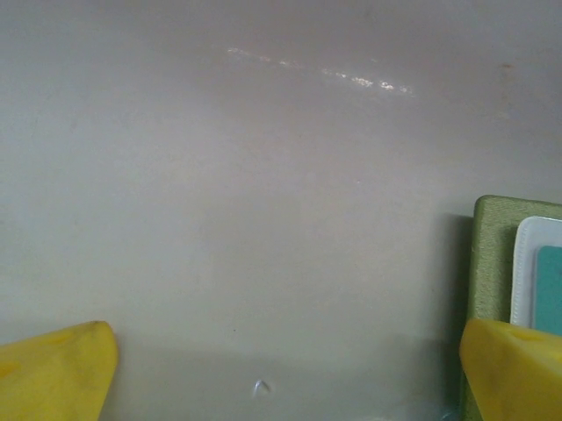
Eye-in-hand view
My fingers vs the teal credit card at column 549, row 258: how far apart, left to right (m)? That's 0.07m right.
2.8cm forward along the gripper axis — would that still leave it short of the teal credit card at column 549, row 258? No.
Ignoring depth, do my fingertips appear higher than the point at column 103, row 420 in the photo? Yes.
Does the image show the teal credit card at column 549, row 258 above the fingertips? Yes.
